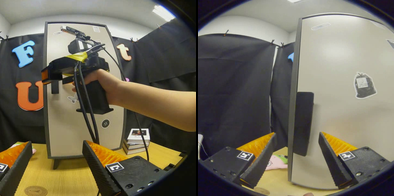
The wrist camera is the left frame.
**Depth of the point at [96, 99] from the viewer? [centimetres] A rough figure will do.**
Approx. 23 cm

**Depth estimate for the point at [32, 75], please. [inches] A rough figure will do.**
Approx. 29 in

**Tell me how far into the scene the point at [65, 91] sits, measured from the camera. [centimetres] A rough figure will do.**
Approx. 40 cm

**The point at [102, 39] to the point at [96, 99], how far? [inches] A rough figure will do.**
Approx. 17 in

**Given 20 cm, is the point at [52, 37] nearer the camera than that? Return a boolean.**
False

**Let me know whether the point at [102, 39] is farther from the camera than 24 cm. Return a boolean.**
True

